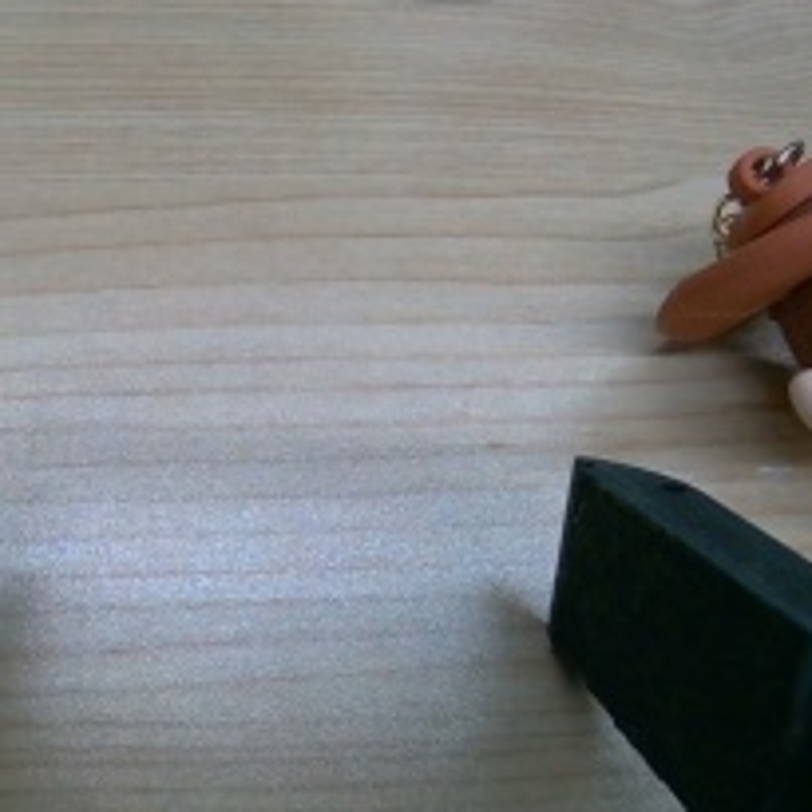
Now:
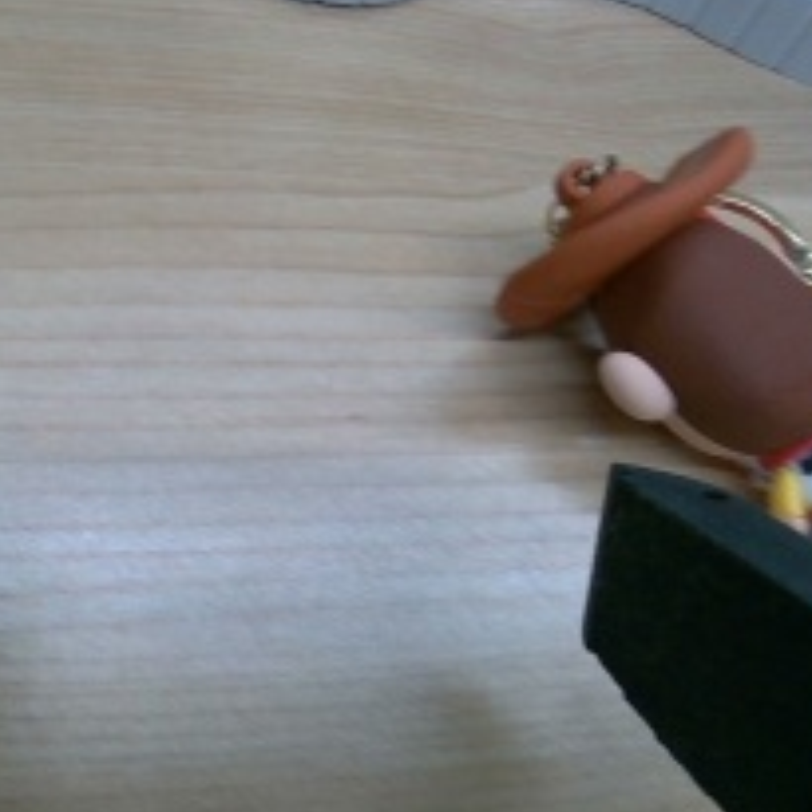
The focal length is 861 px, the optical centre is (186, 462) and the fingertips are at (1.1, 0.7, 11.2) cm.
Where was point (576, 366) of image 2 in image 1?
[751, 383]
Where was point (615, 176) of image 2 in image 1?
[802, 166]
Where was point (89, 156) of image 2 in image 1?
[193, 165]
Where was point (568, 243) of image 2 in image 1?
[752, 246]
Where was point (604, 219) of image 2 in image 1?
[796, 218]
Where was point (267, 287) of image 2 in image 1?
[391, 301]
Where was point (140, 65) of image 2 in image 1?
[244, 65]
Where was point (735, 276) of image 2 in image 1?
out of view
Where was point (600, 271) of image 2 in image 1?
[791, 277]
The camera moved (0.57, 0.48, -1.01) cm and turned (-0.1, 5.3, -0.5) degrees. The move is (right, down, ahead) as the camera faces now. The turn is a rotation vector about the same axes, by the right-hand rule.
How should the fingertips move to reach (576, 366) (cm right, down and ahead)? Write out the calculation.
Same point in image 1: (751, 383)
Lens distortion: small
Corrected for the turn = (751, 383) rotated by (0.1, -5.3, 0.5) degrees = (644, 390)
Disparity in x = 644 - 576 = 68 px
Pixels from centre = 644 - 186 = 458 px
Depth = (focal length · move right - pixels from centre · move ahead) / disparity = (861 · 0.57 - 458 · (-1.01)) / 68 = (490.77 - (-462.58)) / 68 = 953.35 / 68 = 14.0 cm
Right of the camera = (x - centre x) · depth / focal length = (576 - 186) · 14.0 / 861 = 6.3 cm
Down from the camera = (y - centre y) · depth / focal length = (366 - 462) · 14.0 / 861 = -1.6 cm
Offset = (right, down, depth) - fingertips = (6.3, -1.6, 14.0) - (1.1, 0.7, 11.2) = (5.2, -2.3, 2.8) cm
Between the fingers? no
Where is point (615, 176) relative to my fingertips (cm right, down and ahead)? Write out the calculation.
Same point in image 1: (802, 166)
Lens distortion: small
Corrected for the turn = (802, 166) rotated by (0.1, -5.3, 0.5) degrees = (691, 186)
Disparity in x = 691 - 615 = 76 px
Pixels from centre = 691 - 186 = 505 px
Depth = (focal length · move right - pixels from centre · move ahead) / disparity = (861 · 0.57 - 505 · (-1.01)) / 76 = (490.77 - (-510.05)) / 76 = 1000.82 / 76 = 13.2 cm
Right of the camera = (x - centre x) · depth / focal length = (615 - 186) · 13.2 / 861 = 6.6 cm
Down from the camera = (y - centre y) · depth / focal length = (176 - 462) · 13.2 / 861 = -4.4 cm
Offset = (right, down, depth) - fingertips = (6.6, -4.4, 13.2) - (1.1, 0.7, 11.2) = (5.5, -5.1, 2.0) cm
Between the fingers? no
